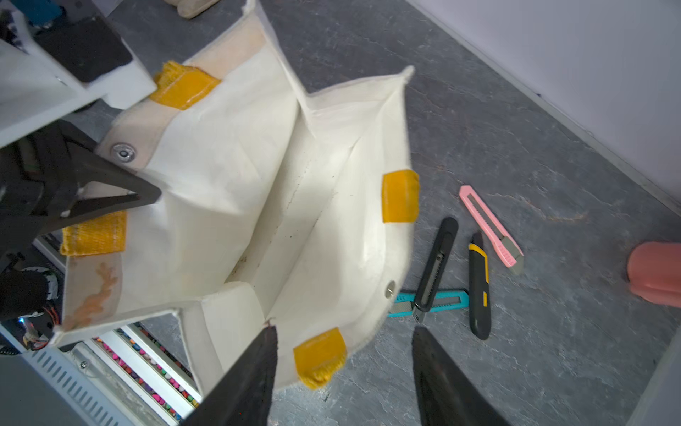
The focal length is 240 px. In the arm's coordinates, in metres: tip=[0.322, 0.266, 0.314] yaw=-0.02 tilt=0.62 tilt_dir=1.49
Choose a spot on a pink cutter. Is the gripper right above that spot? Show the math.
Pink cutter: pixel (490, 228)
Spot straight below the gripper: (335, 271)
Error right in the image ≈ 0.260 m
Error up in the image ≈ 0.066 m
Image right, in the arm's axes = (cos(yaw), sin(yaw)) = (cos(-0.02), sin(-0.02)) = (1.000, -0.020)
Image up, in the arm's axes = (-sin(yaw), cos(yaw)) = (0.020, 1.000)
Move = error right × image right + error up × image up = 0.260 × (1.000, -0.020) + 0.066 × (0.020, 1.000) = (0.261, 0.061) m
New position = tip + move = (0.322, 0.266) + (0.261, 0.061) = (0.583, 0.327) m
Length of the move = √(0.261² + 0.061²) = 0.268 m
Lined up (within 0.02 m)? 0.268 ≥ 0.02, so no
